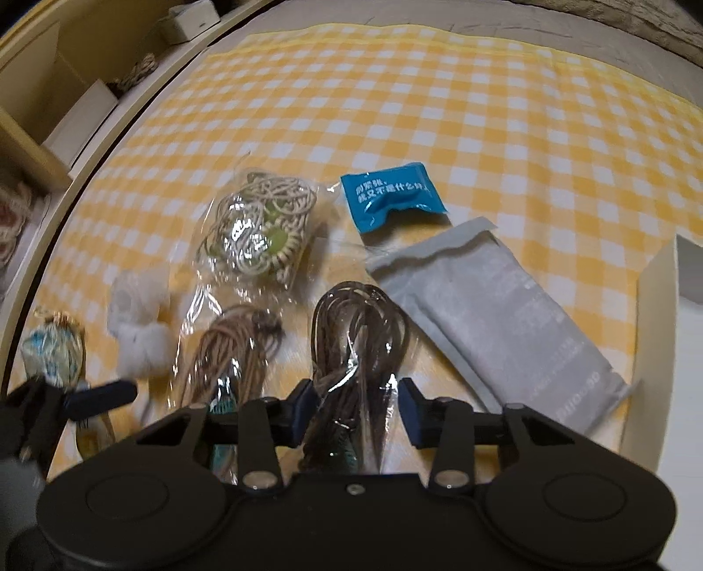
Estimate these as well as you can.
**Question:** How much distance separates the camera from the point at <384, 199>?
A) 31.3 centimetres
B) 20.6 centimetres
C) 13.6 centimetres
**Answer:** B) 20.6 centimetres

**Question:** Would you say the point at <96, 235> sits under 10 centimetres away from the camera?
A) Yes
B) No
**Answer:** B) No

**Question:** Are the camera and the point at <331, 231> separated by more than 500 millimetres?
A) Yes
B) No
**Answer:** B) No

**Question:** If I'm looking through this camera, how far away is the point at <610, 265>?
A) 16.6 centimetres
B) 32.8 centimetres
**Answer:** A) 16.6 centimetres

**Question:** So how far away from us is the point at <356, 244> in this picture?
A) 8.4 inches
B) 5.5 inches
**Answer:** A) 8.4 inches

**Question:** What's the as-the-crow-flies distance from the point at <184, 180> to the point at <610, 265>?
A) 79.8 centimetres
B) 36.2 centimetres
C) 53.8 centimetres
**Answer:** B) 36.2 centimetres

